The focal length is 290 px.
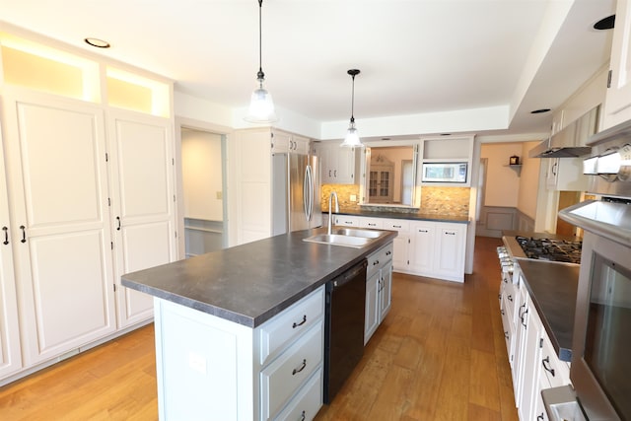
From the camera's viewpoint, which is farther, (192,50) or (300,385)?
(192,50)

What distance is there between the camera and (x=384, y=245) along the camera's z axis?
257 centimetres

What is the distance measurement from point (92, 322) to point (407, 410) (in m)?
2.52

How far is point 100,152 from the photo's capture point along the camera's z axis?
2430mm

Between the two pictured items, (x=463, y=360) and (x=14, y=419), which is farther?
(x=463, y=360)

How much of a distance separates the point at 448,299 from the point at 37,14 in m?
4.41

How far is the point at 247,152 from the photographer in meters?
4.03

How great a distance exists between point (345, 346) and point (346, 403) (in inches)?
13.7

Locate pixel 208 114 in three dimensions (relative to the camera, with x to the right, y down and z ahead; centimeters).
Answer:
(-133, -119, 367)

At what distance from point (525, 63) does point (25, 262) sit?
13.3 feet

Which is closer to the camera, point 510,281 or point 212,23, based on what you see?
point 212,23

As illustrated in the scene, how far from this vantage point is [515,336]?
1.98 meters

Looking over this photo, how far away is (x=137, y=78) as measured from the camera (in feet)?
9.01

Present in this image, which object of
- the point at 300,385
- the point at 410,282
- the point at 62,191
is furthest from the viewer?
the point at 410,282

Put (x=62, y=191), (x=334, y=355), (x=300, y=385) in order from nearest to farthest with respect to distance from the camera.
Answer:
(x=300, y=385) → (x=334, y=355) → (x=62, y=191)

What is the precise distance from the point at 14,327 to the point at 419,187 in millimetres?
4752

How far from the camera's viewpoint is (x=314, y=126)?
476cm

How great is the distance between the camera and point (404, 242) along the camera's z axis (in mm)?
4512

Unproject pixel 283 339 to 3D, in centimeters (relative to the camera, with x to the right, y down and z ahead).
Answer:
(-15, 59, 134)

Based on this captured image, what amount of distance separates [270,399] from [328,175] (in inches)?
165

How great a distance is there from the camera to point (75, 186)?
2.29 metres

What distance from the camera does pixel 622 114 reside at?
824 millimetres

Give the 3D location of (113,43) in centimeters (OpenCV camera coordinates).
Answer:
(-151, -125, 221)
